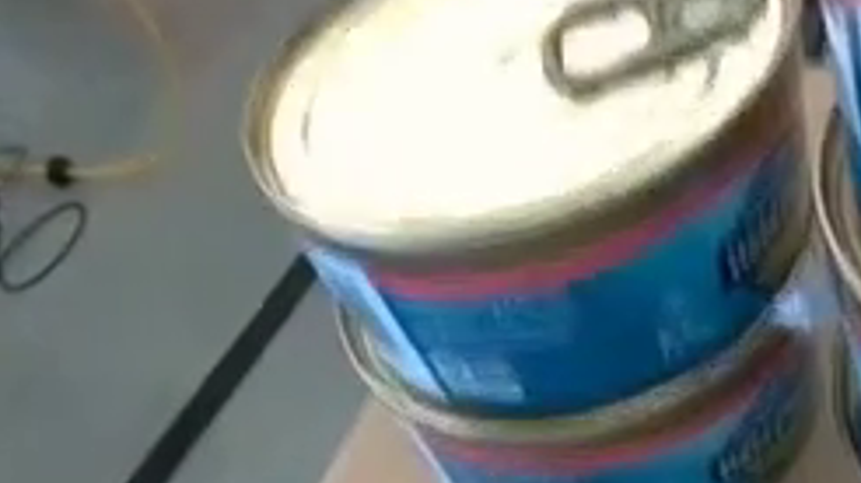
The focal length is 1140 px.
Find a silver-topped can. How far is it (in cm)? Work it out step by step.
Position in the image: (523, 127)
Opposite edges: (309, 244), (797, 81)
Span in the image = √((797 - 309)² + (244 - 81)²) = 515 px
Actual span ≈ 7.1 cm
Distance from the camera = focal length × actual span / span in the image = 1140 × 7.1 / 515 = 15.7 cm
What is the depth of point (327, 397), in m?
1.701
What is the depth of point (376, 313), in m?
0.169
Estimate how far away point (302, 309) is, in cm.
183.9
